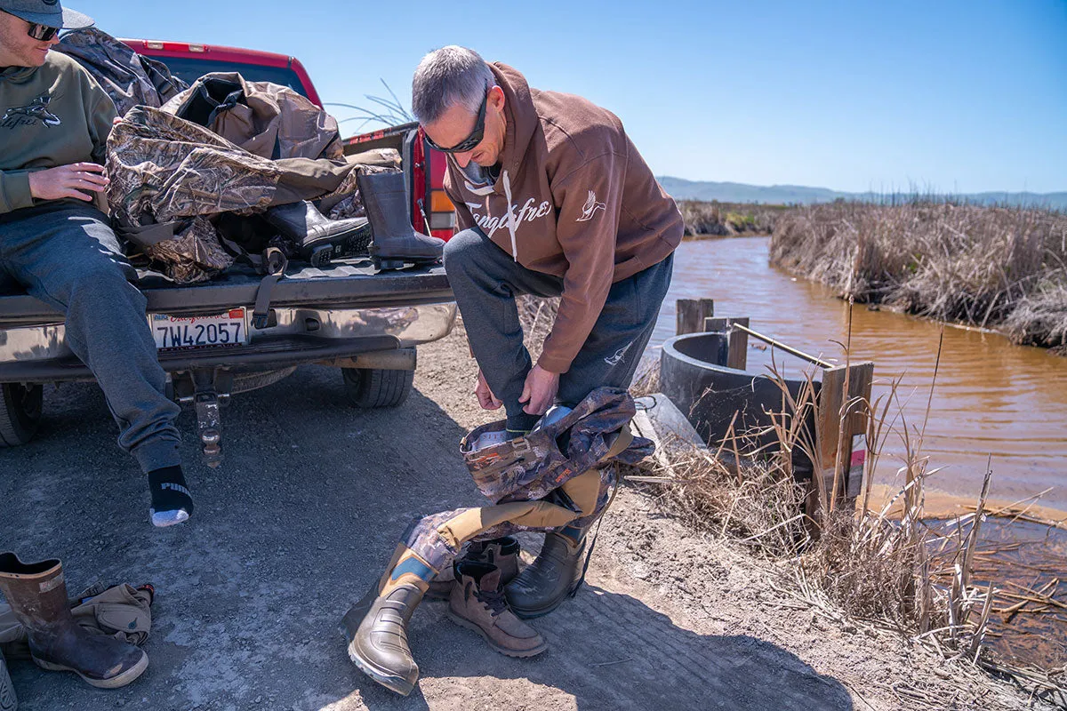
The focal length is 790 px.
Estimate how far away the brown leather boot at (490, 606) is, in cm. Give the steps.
Opposite edges: (460, 561), (522, 657)
Real size ≈ 35.8 cm
Size in the image = √((522 - 460)² + (657 - 561)²) = 114 px
Distance from the camera = focal length × real size / size in the image = 790 × 35.8 / 114 = 248.1 cm
